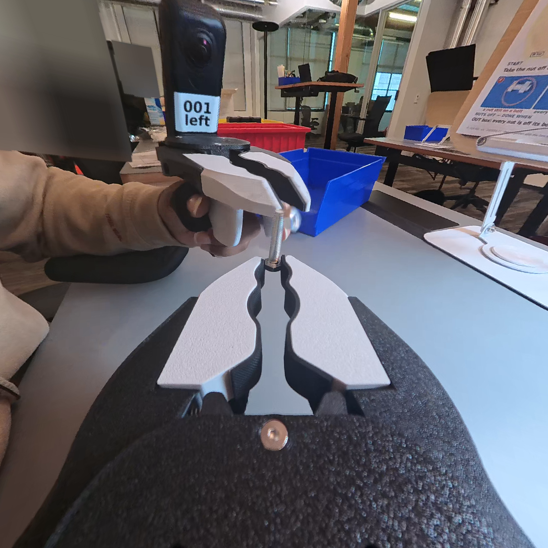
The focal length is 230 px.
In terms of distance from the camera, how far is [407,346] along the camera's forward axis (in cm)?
7.4

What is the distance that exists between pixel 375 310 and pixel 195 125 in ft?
0.884

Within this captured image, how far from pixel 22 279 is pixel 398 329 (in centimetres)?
214.8

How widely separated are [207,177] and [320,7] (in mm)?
6458

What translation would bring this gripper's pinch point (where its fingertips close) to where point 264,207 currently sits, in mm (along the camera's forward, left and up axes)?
(-20, 5, 28)

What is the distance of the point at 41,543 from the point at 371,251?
40.9cm

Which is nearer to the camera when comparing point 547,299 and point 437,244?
point 547,299

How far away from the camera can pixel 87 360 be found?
21.4 cm

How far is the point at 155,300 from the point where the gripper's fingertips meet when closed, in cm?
20.2

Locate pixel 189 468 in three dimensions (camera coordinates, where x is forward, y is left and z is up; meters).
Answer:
(0.045, 0.016, -0.038)

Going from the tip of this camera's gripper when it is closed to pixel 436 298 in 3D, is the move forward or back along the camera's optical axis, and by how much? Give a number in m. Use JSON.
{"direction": "forward", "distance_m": 0.150}

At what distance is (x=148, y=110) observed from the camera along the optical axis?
52.98 inches

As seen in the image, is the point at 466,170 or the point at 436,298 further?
the point at 466,170

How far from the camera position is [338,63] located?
3810mm

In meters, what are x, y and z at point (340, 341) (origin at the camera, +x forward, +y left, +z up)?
(0.076, -0.022, -0.022)

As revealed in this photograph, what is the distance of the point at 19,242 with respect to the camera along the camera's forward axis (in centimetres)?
26.8

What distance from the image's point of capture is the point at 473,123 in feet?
1.126

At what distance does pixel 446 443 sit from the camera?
2.03 inches

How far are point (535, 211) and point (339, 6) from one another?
5364mm

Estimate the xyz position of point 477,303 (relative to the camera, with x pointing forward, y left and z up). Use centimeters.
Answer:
(28.7, -25.4, -3.7)

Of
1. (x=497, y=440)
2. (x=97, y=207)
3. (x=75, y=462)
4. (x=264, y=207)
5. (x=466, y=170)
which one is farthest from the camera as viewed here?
(x=466, y=170)

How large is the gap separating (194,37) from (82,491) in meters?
0.239

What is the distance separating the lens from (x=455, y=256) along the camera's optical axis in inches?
14.62

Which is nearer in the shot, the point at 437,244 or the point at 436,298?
the point at 436,298

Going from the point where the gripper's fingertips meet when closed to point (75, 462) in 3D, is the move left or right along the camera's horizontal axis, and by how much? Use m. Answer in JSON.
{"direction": "left", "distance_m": 0.042}

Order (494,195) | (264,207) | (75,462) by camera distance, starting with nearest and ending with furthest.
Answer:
(75,462), (264,207), (494,195)

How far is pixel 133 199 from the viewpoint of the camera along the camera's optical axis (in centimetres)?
25.4
